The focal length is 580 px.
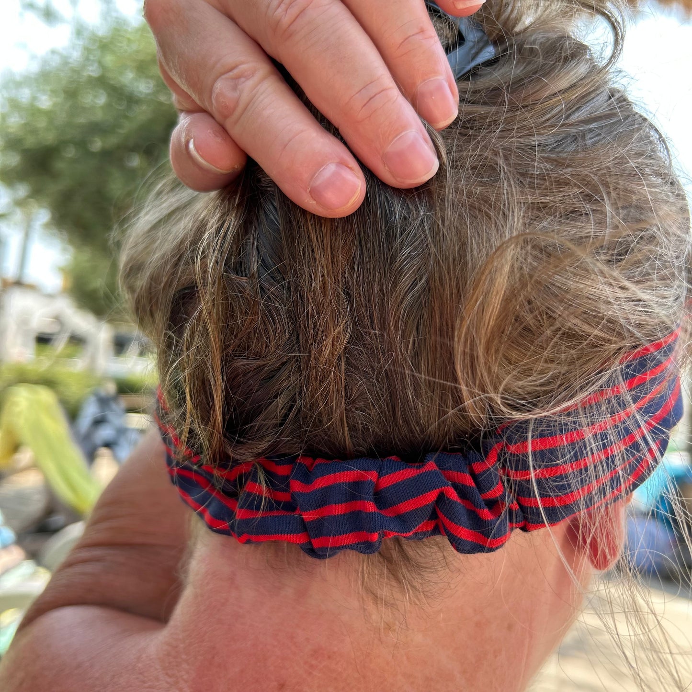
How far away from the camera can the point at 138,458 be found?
1.74 metres

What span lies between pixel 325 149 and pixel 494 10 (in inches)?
18.2

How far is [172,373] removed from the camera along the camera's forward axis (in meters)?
0.96

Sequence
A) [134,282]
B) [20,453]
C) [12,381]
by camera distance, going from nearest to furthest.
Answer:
[134,282] → [20,453] → [12,381]

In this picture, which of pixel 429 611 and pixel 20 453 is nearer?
pixel 429 611

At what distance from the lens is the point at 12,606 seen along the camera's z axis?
2.62m

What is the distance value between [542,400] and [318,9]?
63cm

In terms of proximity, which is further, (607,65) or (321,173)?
(607,65)

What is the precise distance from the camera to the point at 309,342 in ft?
2.80

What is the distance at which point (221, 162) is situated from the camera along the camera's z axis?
2.90ft

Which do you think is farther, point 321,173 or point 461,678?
point 461,678

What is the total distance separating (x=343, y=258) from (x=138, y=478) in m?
1.16

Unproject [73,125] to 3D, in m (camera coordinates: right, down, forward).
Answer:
(-3.63, -2.93, 7.73)

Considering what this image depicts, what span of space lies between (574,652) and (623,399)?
3.54 meters

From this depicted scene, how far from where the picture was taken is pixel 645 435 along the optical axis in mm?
883

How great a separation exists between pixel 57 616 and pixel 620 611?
1.14 meters

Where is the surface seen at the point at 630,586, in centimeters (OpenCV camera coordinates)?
(51, 44, 105)

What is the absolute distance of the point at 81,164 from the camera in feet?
25.6

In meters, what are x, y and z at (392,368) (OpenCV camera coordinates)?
(0.07, 0.03, 0.84)

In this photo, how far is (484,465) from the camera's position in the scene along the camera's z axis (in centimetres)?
82

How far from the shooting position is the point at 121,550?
156 cm

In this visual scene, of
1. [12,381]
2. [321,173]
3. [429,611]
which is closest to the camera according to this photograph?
[321,173]

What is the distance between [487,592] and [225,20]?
3.16 ft
